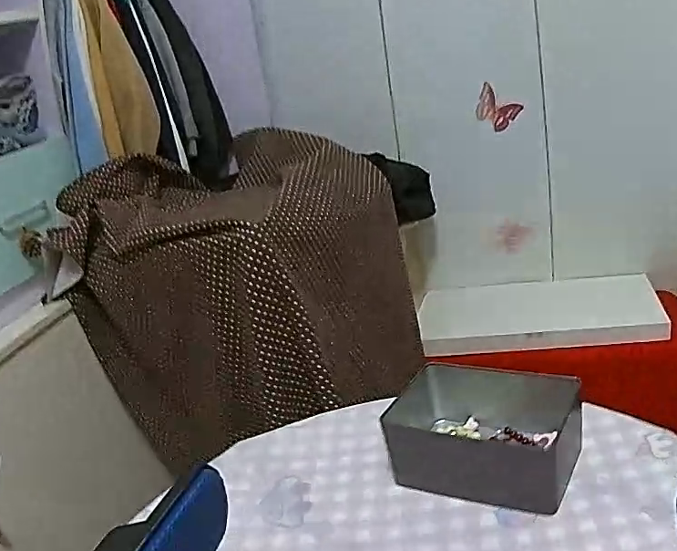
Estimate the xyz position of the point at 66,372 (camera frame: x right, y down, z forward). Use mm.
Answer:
(-523, 170, 969)

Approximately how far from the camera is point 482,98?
138.3 cm

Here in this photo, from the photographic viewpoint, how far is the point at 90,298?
1016 millimetres

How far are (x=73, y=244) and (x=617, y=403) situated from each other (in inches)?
48.90

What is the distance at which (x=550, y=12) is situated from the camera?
124.3 centimetres

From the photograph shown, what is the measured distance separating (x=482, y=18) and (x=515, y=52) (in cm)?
12.2

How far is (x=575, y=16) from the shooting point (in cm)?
122.8

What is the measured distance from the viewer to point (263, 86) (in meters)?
1.50

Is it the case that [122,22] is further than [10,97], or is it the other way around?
[122,22]

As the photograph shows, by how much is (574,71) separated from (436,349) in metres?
0.79

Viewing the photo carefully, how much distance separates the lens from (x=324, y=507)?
1.483ft

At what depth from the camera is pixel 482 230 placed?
1.52m

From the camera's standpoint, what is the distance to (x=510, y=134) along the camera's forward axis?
1.40m

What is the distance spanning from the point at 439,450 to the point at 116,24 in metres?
1.19

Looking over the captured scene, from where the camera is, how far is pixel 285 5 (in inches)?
56.37

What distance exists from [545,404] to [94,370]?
894 mm

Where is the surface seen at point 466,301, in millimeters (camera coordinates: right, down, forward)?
(344, 69, 1487)

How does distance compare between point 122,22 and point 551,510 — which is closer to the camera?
point 551,510

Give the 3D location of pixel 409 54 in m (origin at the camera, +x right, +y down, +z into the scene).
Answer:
(0.168, -0.582, 1.396)

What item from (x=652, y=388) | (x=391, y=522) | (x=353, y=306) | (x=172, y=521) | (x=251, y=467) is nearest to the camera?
(x=172, y=521)

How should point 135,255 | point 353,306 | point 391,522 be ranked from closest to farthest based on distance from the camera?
point 391,522
point 135,255
point 353,306

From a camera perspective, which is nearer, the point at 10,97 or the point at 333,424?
the point at 333,424

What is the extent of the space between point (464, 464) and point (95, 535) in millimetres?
869
